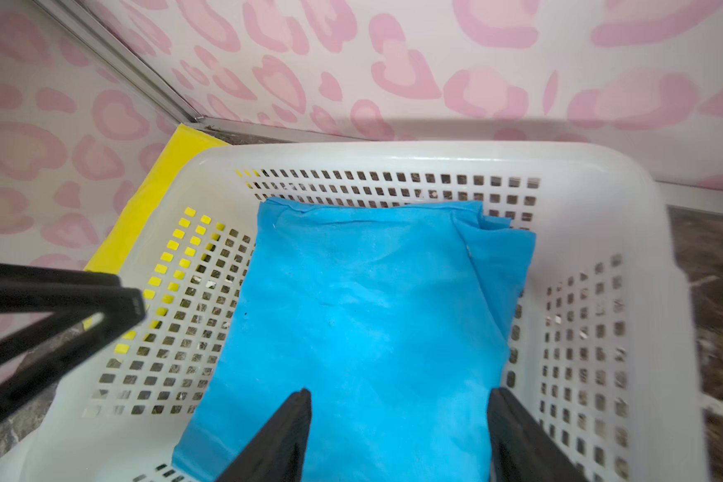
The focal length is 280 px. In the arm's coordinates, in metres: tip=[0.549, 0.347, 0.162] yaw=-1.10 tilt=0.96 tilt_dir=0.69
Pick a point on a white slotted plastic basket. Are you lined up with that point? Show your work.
White slotted plastic basket: at (602, 371)
Going straight down, the gripper lands at: (436, 404)
Error right in the image ≈ 0.086 m
Error up in the image ≈ 0.015 m
Image right, in the arm's axes = (cos(yaw), sin(yaw)) = (cos(-1.10), sin(-1.10)) = (0.454, -0.891)
Image up, in the arm's axes = (-sin(yaw), cos(yaw)) = (0.891, 0.454)
Move = error right × image right + error up × image up = 0.086 × (0.454, -0.891) + 0.015 × (0.891, 0.454) = (0.052, -0.070) m
Goal = tip + move = (0.549, 0.347) + (0.052, -0.070) = (0.601, 0.277) m
Length of the move = √(0.052² + (-0.070)²) = 0.087 m
Lined up (within 0.02 m)? 0.087 ≥ 0.02, so no
